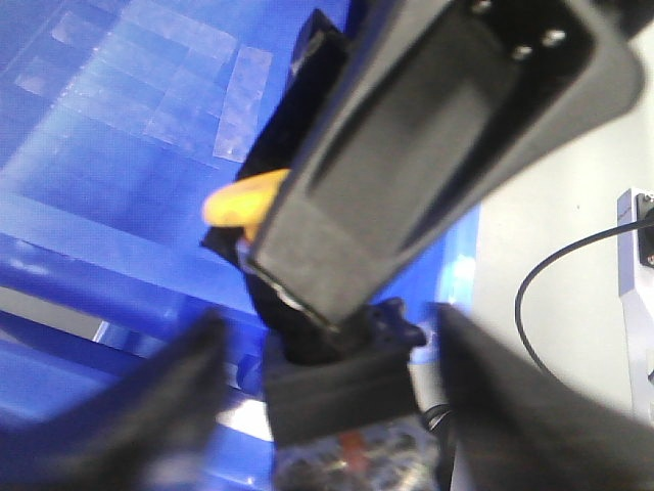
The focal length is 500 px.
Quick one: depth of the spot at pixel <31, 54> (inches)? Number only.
15.5

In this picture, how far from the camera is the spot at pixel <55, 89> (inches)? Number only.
15.2

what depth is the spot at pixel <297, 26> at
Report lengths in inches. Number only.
19.6

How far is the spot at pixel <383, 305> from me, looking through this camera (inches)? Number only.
4.7

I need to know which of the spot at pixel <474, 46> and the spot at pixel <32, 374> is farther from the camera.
spot at pixel <32, 374>

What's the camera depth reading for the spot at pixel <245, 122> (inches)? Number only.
16.9

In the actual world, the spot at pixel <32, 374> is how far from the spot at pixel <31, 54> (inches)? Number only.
12.8

